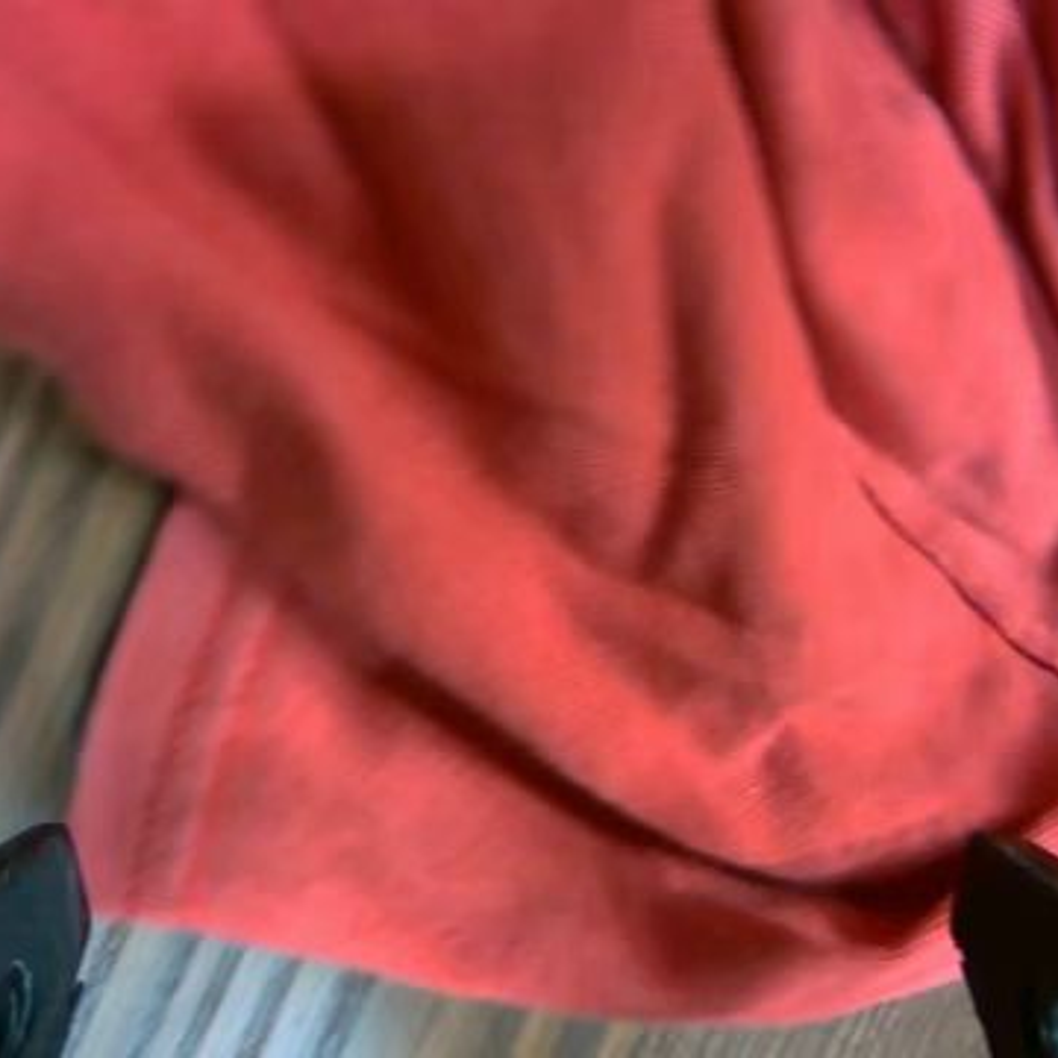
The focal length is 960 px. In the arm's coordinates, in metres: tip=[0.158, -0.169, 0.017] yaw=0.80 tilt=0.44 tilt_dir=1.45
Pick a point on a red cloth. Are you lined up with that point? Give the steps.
Red cloth: at (742, 368)
Going straight down, the gripper lands at: (461, 761)
Gap right in the picture ≈ 0.038 m
Gap up in the picture ≈ 0.050 m
Picture right, in the arm's axes = (cos(yaw), sin(yaw)) = (cos(0.80), sin(0.80)) = (0.697, 0.717)
Picture up, in the arm's axes = (-sin(yaw), cos(yaw)) = (-0.717, 0.697)
Move = gap right × picture right + gap up × picture up = 0.038 × (0.697, 0.717) + 0.050 × (-0.717, 0.697) = (-0.009, 0.062) m
New position = tip + move = (0.158, -0.169) + (-0.009, 0.062) = (0.149, -0.107) m
Distance to move = √((-0.009)² + 0.062²) = 0.063 m
Lined up (within 0.02 m)? 0.063 ≥ 0.02, so no
